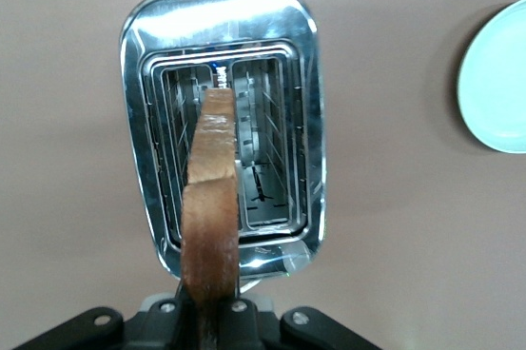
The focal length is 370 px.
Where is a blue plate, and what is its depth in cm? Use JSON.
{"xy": [496, 77], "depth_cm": 46.6}
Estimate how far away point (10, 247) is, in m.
0.500
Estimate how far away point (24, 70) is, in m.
0.437
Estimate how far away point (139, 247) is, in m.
0.511
